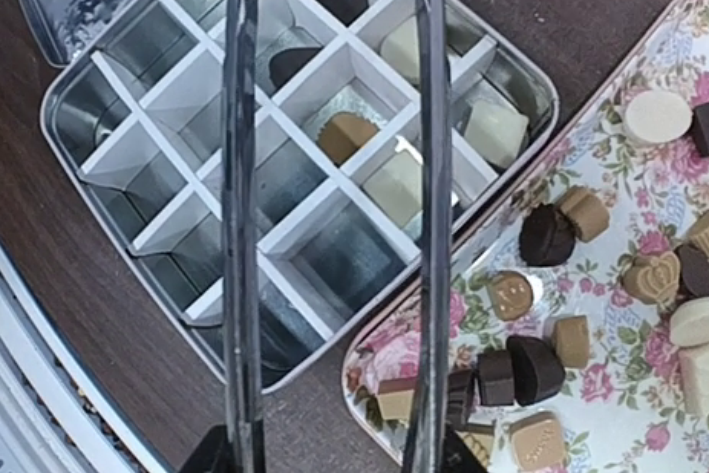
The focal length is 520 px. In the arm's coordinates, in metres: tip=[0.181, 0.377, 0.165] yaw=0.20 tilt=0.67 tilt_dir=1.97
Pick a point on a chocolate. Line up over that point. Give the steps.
Chocolate: pixel (548, 238)
Going straight down, the gripper lands at: (380, 357)
Error right in the image ≈ 0.078 m
Error up in the image ≈ 0.051 m
Image right, in the arm's axes = (cos(yaw), sin(yaw)) = (cos(0.20), sin(0.20)) = (0.980, 0.199)
Image up, in the arm's axes = (-sin(yaw), cos(yaw)) = (-0.199, 0.980)
Move = error right × image right + error up × image up = 0.078 × (0.980, 0.199) + 0.051 × (-0.199, 0.980) = (0.066, 0.066) m
Target = tip + move = (0.181, 0.377) + (0.066, 0.066) = (0.247, 0.443) m
Length of the move = √(0.066² + 0.066²) = 0.093 m
Lined up to begin with (within 0.02 m)? 0.093 ≥ 0.02, so no
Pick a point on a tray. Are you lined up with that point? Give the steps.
Tray: pixel (654, 470)
Going straight down, the gripper lands at: (380, 357)
Error right in the image ≈ 0.142 m
Error up in the image ≈ -0.075 m
Image right, in the arm's axes = (cos(yaw), sin(yaw)) = (cos(0.20), sin(0.20)) = (0.980, 0.199)
Image up, in the arm's axes = (-sin(yaw), cos(yaw)) = (-0.199, 0.980)
Move = error right × image right + error up × image up = 0.142 × (0.980, 0.199) + (-0.075) × (-0.199, 0.980) = (0.154, -0.045) m
Target = tip + move = (0.181, 0.377) + (0.154, -0.045) = (0.335, 0.332) m
Length of the move = √(0.154² + (-0.045)²) = 0.160 m
Lined up (within 0.02 m)? 0.160 ≥ 0.02, so no
